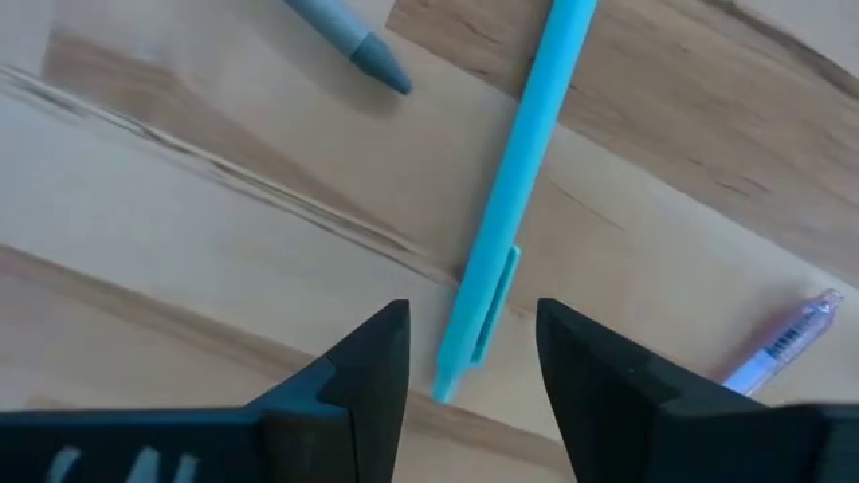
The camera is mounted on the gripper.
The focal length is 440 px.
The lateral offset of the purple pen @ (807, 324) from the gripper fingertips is 0.106 m to the right.
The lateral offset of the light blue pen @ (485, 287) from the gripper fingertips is 0.002 m to the right.
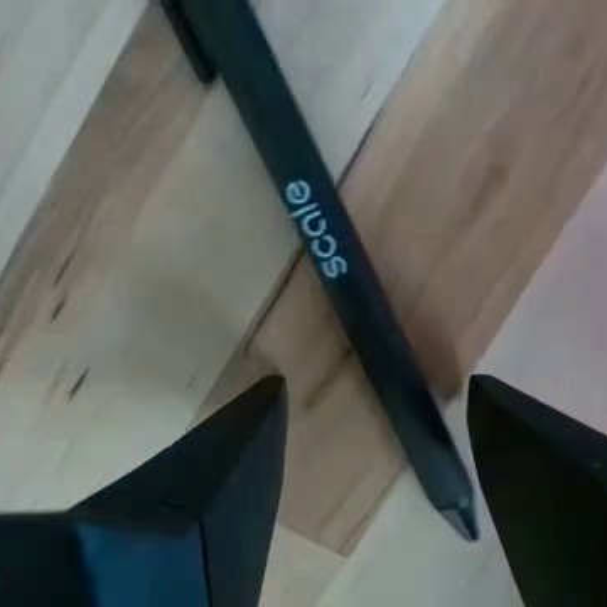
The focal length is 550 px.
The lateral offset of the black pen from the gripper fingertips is 0.030 m to the left.
